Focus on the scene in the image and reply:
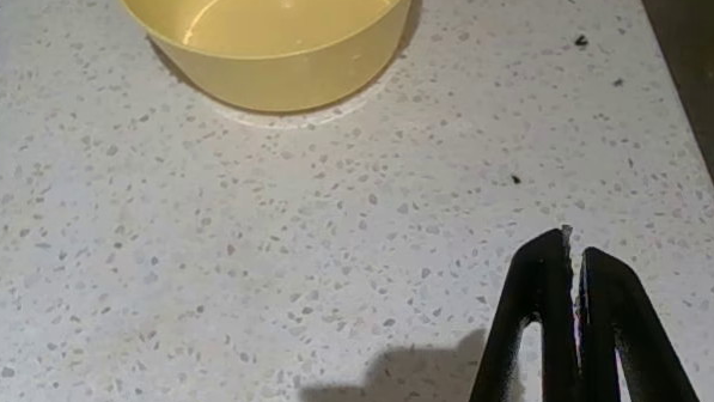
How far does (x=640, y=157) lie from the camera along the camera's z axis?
0.307 metres

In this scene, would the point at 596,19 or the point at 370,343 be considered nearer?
the point at 370,343

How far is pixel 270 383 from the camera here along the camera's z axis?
0.271 metres

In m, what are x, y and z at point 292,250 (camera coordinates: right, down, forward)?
(-0.022, 0.019, 0.296)

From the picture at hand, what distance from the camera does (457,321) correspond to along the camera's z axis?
275 millimetres

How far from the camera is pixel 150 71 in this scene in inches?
13.56

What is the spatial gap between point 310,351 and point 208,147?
0.311 ft

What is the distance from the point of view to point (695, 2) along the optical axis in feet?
2.095

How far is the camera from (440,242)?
0.959ft

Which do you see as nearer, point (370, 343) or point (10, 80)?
point (370, 343)

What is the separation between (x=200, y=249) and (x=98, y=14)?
0.402 ft

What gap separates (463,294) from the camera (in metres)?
0.280

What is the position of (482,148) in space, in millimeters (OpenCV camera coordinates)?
(51, -21, 314)

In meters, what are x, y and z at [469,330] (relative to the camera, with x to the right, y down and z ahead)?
(0.040, 0.046, 0.273)

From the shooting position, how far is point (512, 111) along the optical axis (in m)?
0.323

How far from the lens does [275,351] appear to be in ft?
0.906

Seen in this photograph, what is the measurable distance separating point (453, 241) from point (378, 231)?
0.093 ft

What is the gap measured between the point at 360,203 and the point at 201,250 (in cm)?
6.0

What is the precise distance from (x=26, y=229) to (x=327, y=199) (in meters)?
0.109

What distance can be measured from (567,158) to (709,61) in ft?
1.226
